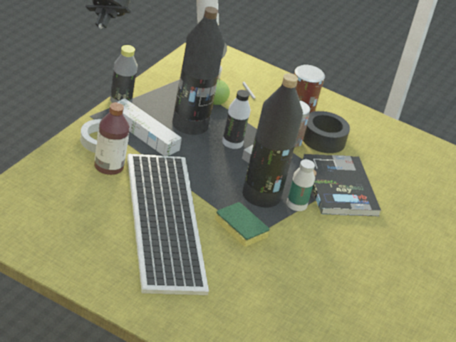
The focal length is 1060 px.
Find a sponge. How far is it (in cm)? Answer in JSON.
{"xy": [241, 224], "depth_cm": 222.9}
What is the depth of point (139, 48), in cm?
431.1
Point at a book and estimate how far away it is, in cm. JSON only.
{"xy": [343, 186], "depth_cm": 241.3}
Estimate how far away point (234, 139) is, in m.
2.472
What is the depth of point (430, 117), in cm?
427.2
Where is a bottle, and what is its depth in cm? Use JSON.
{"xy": [273, 145], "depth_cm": 222.9}
